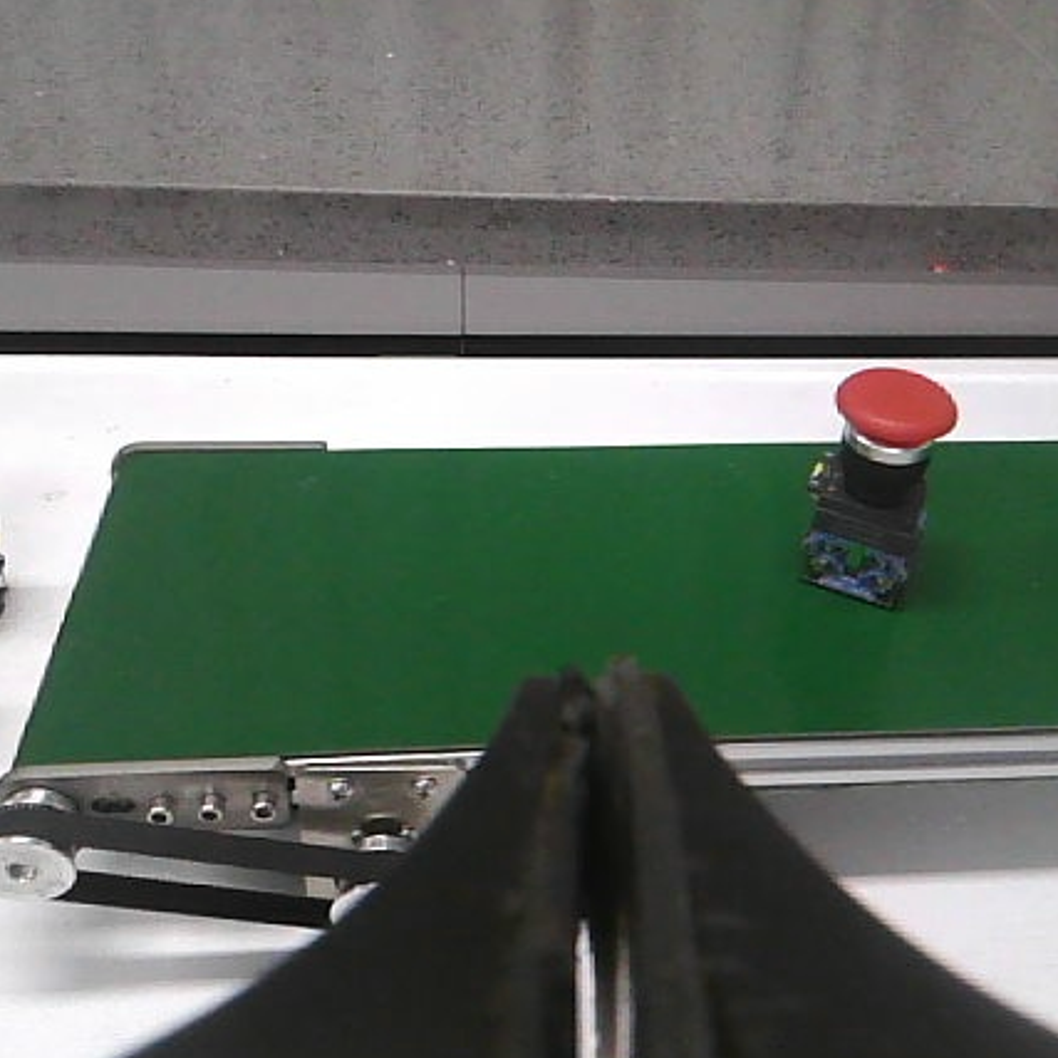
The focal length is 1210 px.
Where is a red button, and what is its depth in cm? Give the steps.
Pixel: (895, 407)
Endpoints: (838, 408), (955, 408)
Size in the image = 955 - 838 = 117 px
Actual size ≈ 3.8 cm
Distance = focal length * actual size / size in the image = 1210 * 3.8 / 117 = 39.3 cm
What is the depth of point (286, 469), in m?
0.458
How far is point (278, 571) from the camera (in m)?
0.415
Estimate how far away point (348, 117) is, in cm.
65.3
